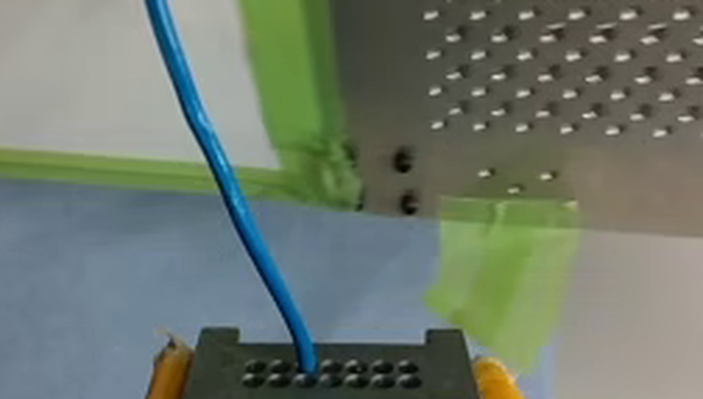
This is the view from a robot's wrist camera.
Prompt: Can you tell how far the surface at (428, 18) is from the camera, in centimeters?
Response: Roughly 37.5 cm.

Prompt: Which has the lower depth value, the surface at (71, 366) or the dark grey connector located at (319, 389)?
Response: the dark grey connector located at (319, 389)

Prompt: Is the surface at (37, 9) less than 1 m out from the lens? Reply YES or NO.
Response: YES

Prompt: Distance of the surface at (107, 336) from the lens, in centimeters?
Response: The camera is 63.9 cm from the surface at (107, 336).

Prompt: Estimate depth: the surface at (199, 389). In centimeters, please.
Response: It's 11.5 cm away.

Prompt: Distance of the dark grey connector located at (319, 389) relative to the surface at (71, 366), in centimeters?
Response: It comes to 58.5 cm.

